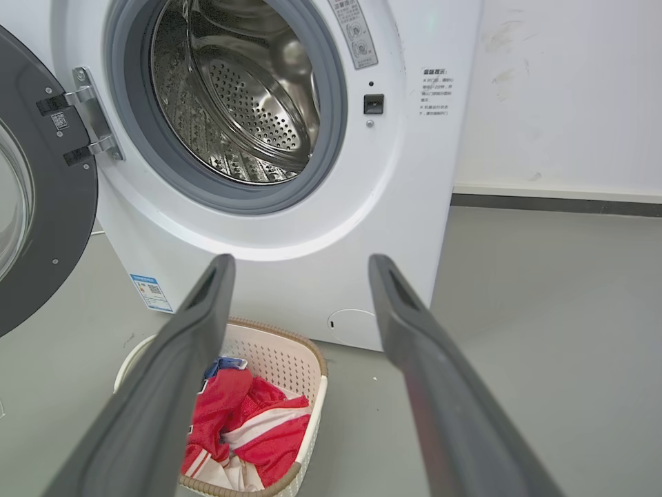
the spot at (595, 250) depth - 90.7 centimeters
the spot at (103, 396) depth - 62.7 centimeters
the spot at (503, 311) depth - 77.1 centimeters
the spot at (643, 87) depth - 81.7 centimeters
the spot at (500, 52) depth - 82.3 centimeters
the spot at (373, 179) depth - 45.2 centimeters
